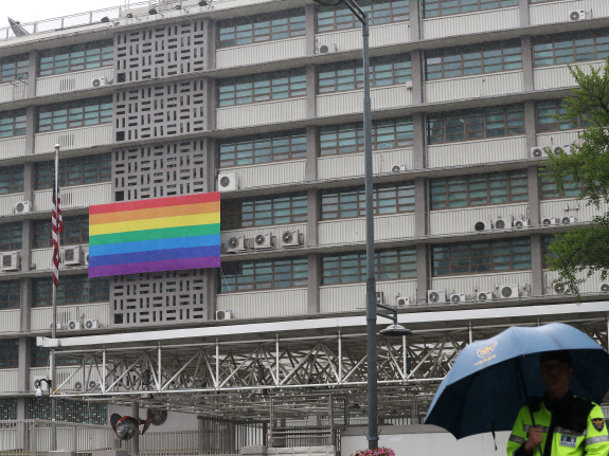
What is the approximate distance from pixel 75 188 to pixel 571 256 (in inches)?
1032

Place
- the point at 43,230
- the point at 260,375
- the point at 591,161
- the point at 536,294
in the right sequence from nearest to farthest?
the point at 591,161 → the point at 260,375 → the point at 536,294 → the point at 43,230

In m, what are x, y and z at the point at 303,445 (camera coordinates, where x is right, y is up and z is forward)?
(-0.03, -5.86, 26.39)

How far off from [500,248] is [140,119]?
15.9m

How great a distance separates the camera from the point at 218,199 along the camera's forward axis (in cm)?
3948

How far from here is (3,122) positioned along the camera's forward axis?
45.0 meters

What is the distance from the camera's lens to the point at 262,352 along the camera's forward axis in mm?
27739

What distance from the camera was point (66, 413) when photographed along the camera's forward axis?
42664 mm

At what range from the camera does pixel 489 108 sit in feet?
125

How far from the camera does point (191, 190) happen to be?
40237mm

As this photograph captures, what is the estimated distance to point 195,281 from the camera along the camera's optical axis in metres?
39.6

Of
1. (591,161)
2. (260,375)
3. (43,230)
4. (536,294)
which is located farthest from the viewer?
(43,230)

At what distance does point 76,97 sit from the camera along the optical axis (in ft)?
142

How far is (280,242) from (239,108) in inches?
234

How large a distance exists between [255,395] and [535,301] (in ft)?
37.2

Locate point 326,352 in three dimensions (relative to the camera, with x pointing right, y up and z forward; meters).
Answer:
(0.61, -3.42, 26.90)

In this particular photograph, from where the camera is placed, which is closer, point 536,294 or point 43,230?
point 536,294

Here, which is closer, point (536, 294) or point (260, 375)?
point (260, 375)

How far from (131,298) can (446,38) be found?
53.7 ft

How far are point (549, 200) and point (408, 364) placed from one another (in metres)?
13.0

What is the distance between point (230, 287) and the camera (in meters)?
39.9

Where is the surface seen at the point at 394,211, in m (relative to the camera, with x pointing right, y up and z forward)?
(3.54, 0.67, 38.67)
